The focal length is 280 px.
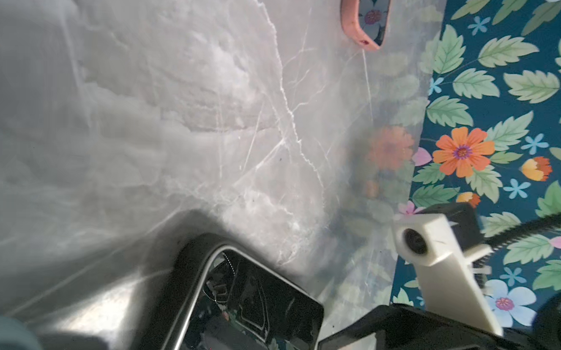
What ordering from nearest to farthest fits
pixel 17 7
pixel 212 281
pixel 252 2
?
pixel 17 7, pixel 212 281, pixel 252 2

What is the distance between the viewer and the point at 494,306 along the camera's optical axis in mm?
636

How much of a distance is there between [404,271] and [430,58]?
1.343 ft

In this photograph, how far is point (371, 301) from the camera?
19.06 inches

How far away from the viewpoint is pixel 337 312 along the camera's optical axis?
32.1 cm

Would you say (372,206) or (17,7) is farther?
(372,206)

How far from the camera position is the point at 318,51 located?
19.0 cm

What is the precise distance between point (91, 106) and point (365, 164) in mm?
281

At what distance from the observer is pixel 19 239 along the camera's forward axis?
0.057 meters

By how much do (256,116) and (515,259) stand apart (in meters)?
0.670

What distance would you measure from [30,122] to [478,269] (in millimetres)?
273

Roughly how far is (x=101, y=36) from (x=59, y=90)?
19 mm

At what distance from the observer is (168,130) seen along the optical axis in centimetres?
9.5

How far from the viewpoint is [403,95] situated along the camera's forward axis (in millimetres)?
427

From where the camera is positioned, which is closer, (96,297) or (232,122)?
(96,297)

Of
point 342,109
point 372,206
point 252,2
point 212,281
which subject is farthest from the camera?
point 372,206

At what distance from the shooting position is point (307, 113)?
0.188m

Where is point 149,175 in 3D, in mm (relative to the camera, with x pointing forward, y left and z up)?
(89, 44, 0)

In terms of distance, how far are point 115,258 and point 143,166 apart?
30mm

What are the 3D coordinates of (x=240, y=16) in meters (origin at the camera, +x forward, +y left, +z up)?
(0.123, 0.018, 0.060)

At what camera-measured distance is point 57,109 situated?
0.207 feet

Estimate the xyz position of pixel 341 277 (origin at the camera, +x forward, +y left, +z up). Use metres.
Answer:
(0.311, -0.061, -0.103)

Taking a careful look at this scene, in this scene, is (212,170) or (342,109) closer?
(212,170)
